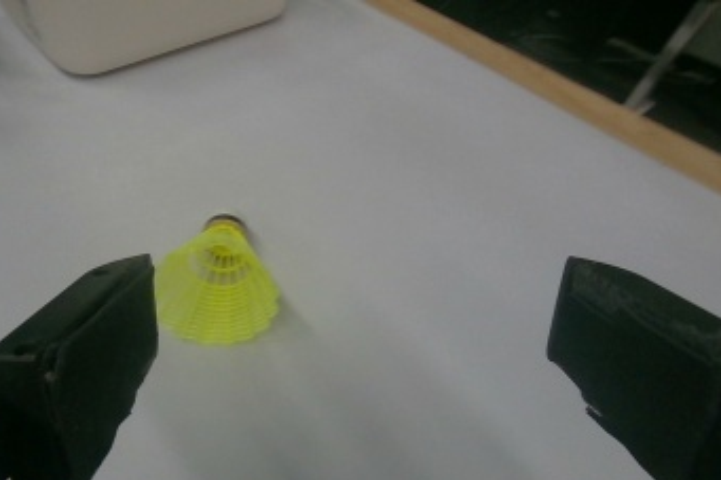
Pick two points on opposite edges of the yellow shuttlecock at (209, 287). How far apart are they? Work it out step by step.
Physical size ≈ 5.8 cm
Opposite edges: (187, 245), (237, 340)
Apparent size = √((237 - 187)² + (340 - 245)²) = 107 px
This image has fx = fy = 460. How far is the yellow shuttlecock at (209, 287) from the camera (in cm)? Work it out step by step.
Depth = focal length × physical size / apparent size = 460 × 5.8 / 107 = 24.9 cm
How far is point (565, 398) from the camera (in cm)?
24.5
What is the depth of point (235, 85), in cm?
40.0
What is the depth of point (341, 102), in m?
0.396
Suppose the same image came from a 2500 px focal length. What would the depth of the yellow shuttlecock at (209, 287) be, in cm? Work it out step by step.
Depth = focal length × physical size / apparent size = 2500 × 5.8 / 107 = 135.5 cm
